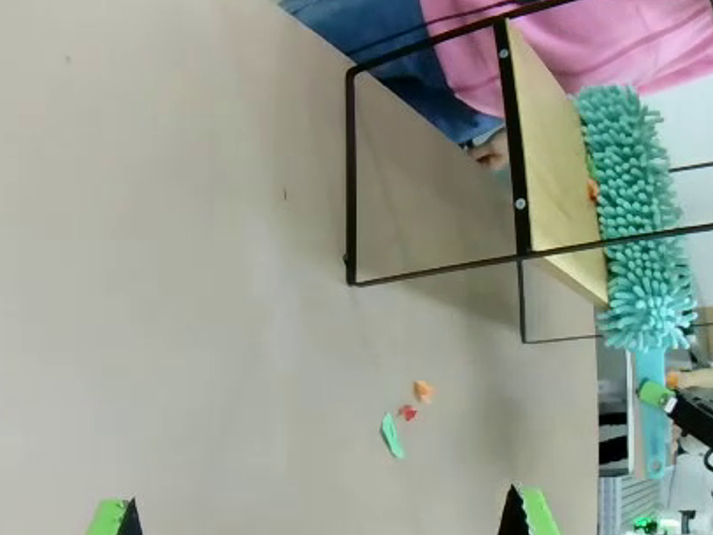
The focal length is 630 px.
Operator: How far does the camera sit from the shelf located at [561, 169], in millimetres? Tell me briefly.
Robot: From the lens, the shelf located at [561, 169] is about 500 mm away.
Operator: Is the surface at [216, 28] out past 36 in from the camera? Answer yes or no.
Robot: no
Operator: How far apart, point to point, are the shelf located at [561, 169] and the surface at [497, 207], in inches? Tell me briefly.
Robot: The distance of the shelf located at [561, 169] from the surface at [497, 207] is about 13.5 in.
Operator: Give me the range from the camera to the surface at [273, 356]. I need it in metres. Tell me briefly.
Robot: Seen from the camera, the surface at [273, 356] lies at a depth of 0.417 m.
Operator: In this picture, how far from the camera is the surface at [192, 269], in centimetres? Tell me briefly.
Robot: From where the picture was taken, the surface at [192, 269] is about 37.2 cm away.
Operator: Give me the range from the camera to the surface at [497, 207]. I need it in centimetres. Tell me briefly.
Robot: Looking through the camera, the surface at [497, 207] is about 84.2 cm away.
